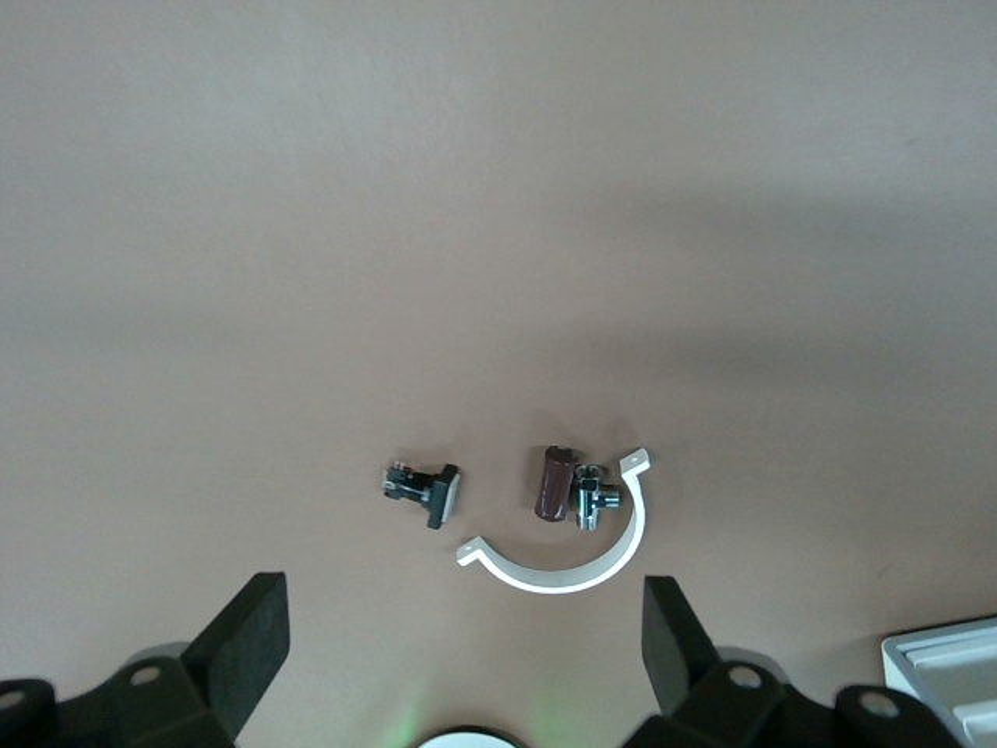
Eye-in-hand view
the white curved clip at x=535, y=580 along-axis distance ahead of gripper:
395 millimeters
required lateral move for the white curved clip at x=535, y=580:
right
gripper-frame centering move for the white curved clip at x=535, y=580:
right 40 millimeters, down 162 millimeters
